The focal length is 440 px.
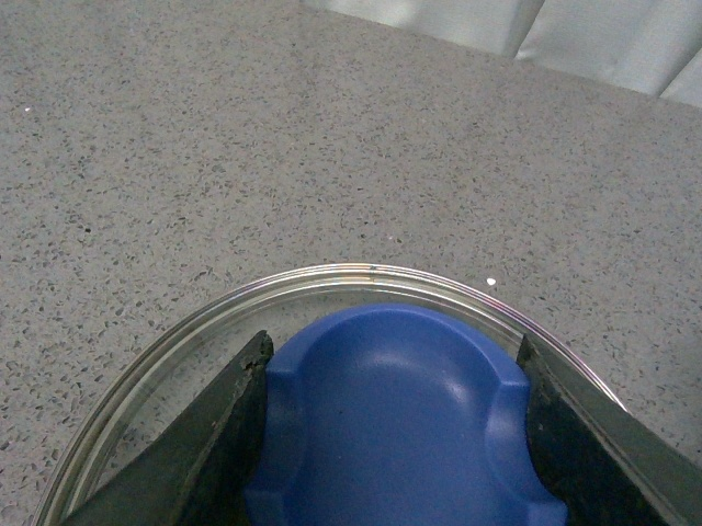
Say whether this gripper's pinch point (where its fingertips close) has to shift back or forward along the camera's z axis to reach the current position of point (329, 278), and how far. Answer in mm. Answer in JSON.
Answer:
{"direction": "forward", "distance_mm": 64}

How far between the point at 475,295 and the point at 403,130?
0.146 meters

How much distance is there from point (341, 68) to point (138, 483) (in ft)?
1.016

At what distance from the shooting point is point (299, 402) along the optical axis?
0.082 meters

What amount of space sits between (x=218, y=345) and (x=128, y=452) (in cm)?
4.3

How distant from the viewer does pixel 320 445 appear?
0.270ft

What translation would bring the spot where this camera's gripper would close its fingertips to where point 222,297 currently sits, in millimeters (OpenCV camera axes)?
(-55, -9, 51)

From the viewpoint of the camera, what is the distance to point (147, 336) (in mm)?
163

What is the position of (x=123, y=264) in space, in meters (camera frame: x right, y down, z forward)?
(-0.095, -0.002, 0.182)

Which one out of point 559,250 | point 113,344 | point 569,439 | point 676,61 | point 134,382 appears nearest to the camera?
point 569,439

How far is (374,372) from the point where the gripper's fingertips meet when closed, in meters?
0.011

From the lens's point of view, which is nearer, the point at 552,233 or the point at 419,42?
the point at 552,233

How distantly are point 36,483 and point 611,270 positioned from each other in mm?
251

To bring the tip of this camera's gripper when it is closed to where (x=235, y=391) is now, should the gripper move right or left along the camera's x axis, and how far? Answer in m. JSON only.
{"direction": "left", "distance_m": 0.031}

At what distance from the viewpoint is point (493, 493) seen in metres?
0.078

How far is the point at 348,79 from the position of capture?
30.5cm

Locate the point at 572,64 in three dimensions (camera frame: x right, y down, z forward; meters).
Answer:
(0.182, -0.169, 0.355)

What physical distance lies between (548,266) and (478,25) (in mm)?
241

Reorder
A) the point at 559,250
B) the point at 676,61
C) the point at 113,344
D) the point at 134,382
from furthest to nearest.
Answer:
the point at 676,61, the point at 559,250, the point at 113,344, the point at 134,382

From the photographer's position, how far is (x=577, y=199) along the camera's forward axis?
25.3 centimetres

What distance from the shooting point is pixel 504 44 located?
360mm

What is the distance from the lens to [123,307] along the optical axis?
0.169m

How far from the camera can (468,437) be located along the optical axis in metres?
0.085

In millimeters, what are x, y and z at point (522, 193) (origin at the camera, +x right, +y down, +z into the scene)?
(98, -44, 249)

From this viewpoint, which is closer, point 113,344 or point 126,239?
point 113,344

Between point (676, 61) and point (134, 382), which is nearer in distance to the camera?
point (134, 382)

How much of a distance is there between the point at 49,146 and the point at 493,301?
22.8 cm
